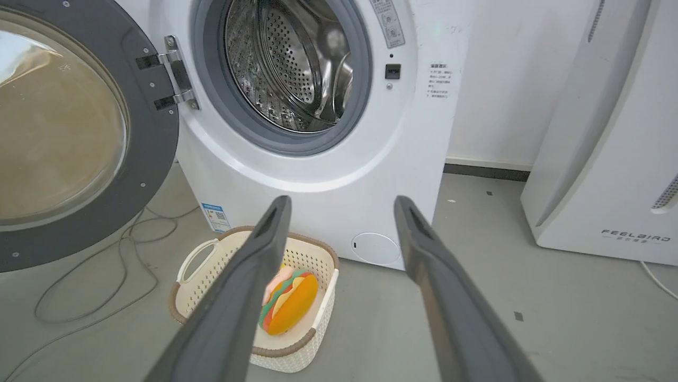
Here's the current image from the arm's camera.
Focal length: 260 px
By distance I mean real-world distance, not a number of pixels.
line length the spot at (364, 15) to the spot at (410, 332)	23 inches
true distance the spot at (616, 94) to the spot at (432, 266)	26 inches
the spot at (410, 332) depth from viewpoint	22 inches
